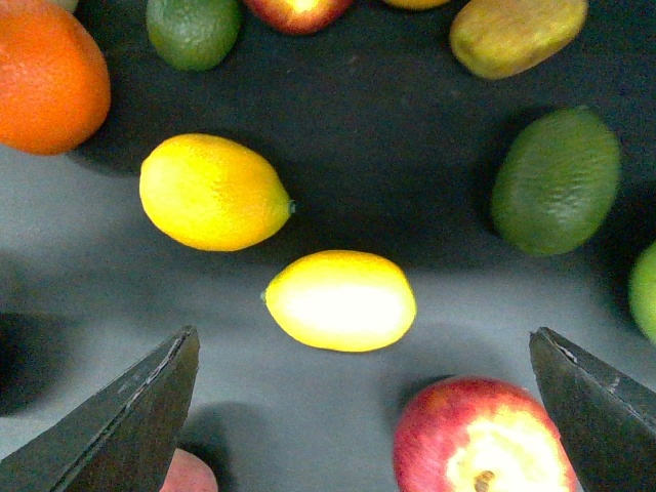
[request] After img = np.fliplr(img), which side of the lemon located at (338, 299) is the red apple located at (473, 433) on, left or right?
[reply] Left.
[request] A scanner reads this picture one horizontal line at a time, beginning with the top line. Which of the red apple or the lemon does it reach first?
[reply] The lemon.
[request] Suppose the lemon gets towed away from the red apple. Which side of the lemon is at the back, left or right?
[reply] Right.
